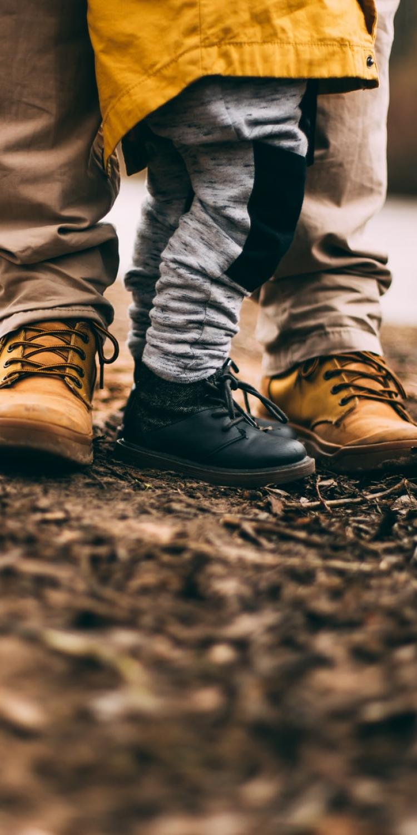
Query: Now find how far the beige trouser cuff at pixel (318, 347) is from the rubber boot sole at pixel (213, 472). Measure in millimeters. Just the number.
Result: 220
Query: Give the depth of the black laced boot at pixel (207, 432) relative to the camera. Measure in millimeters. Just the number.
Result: 993
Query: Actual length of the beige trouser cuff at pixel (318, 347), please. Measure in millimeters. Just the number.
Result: 120
